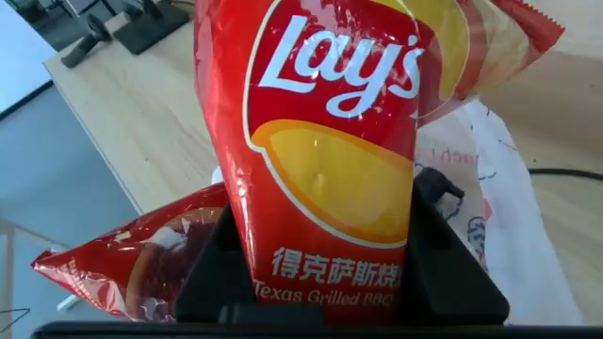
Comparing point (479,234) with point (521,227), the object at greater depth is point (479,234).
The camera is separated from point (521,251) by 0.19 m.
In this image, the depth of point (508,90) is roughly 0.38 m.
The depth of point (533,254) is 0.19 m.
